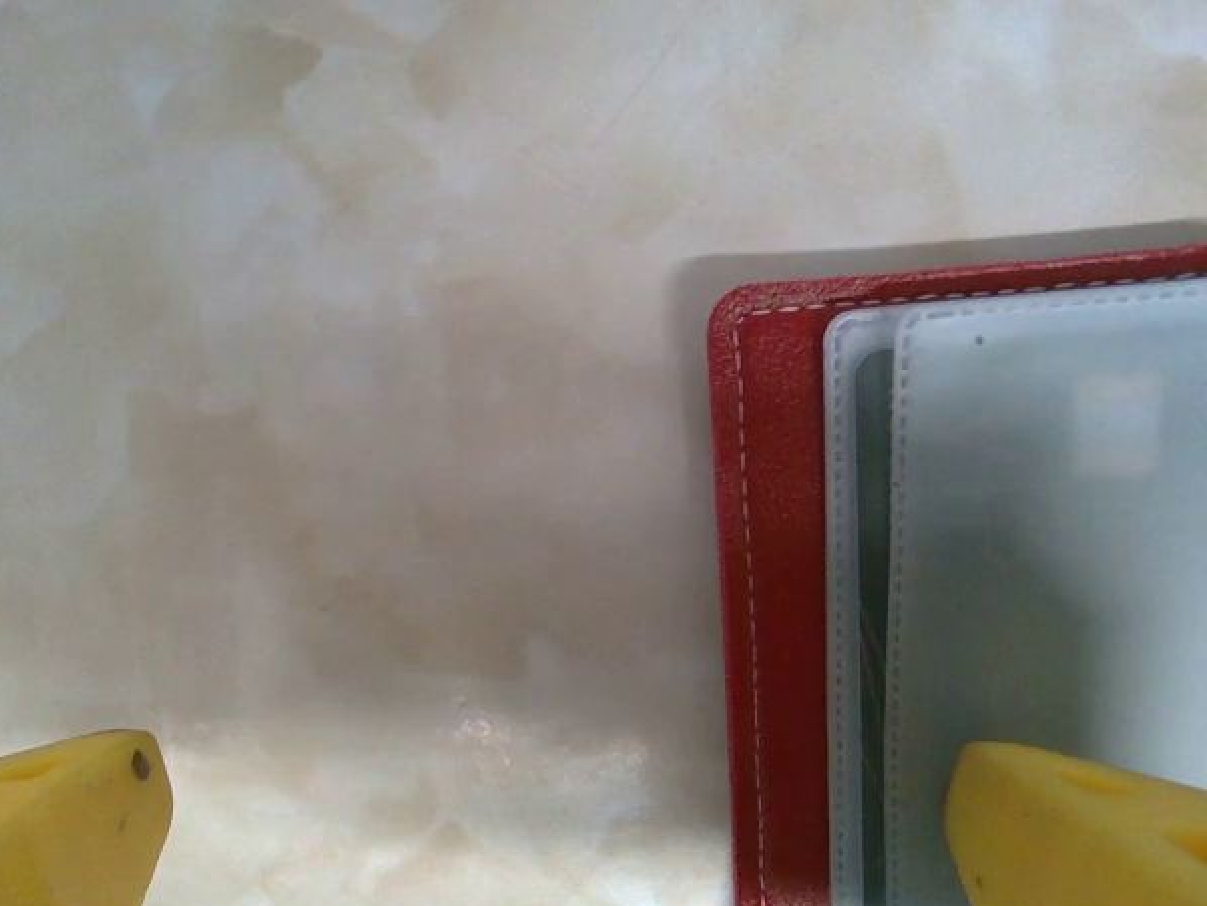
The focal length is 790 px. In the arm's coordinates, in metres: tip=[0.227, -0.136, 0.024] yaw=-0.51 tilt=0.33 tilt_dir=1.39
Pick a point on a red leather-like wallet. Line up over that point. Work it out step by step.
Red leather-like wallet: at (768, 330)
Spot straight below the gripper: (569, 722)
Gap right in the picture ≈ 0.024 m
Gap up in the picture ≈ 0.052 m
Picture right, in the arm's axes = (cos(yaw), sin(yaw)) = (cos(-0.51), sin(-0.51)) = (0.873, -0.488)
Picture up, in the arm's axes = (-sin(yaw), cos(yaw)) = (0.488, 0.873)
Move = gap right * picture right + gap up * picture up = 0.024 * (0.873, -0.488) + 0.052 * (0.488, 0.873) = (0.046, 0.034) m
Target = tip + move = (0.227, -0.136) + (0.046, 0.034) = (0.273, -0.102) m
Length of the move = sqrt(0.046^2 + 0.034^2) = 0.057 m
Lined up to begin with (within 0.02 m)? 0.057 >= 0.02, so no
